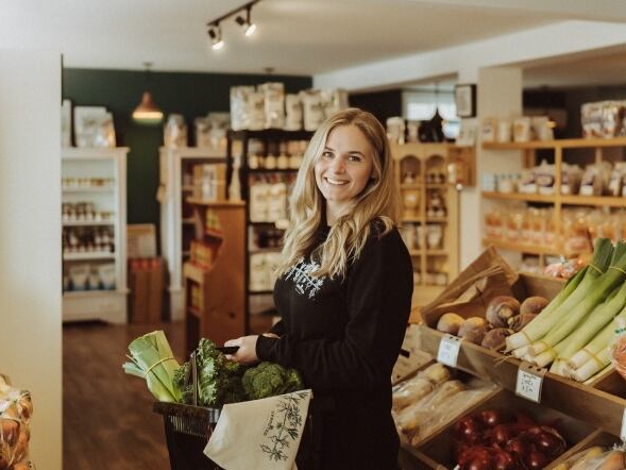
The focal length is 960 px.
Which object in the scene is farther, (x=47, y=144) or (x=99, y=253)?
(x=99, y=253)

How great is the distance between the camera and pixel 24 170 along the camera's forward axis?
14.3ft

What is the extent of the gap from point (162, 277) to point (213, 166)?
9.17 ft

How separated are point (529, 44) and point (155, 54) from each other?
3.82m

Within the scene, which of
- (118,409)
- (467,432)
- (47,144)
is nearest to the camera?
(467,432)

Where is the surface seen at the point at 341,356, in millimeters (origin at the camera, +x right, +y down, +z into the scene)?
(67, 282, 2229)

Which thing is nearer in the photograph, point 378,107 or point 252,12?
point 252,12

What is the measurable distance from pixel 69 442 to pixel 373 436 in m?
3.82

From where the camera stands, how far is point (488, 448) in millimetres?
3027

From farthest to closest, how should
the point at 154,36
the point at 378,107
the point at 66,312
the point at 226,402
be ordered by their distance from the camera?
1. the point at 378,107
2. the point at 66,312
3. the point at 154,36
4. the point at 226,402

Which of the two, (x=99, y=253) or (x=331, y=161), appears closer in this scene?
(x=331, y=161)

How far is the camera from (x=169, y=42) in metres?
8.41

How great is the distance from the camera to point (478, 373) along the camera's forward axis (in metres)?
3.19

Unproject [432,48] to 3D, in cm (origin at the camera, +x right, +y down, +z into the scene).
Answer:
(109, -170, 879)

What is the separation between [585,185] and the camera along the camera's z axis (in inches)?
276

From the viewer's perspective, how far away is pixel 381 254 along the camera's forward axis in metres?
2.23

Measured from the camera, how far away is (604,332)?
9.42ft

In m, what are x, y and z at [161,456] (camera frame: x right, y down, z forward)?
(-0.87, 1.27, 5.48)

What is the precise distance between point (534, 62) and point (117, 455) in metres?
4.53

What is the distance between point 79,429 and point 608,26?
441 centimetres

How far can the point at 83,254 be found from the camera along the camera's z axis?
33.5 feet

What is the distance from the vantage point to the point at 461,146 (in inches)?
327

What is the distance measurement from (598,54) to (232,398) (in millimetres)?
5673
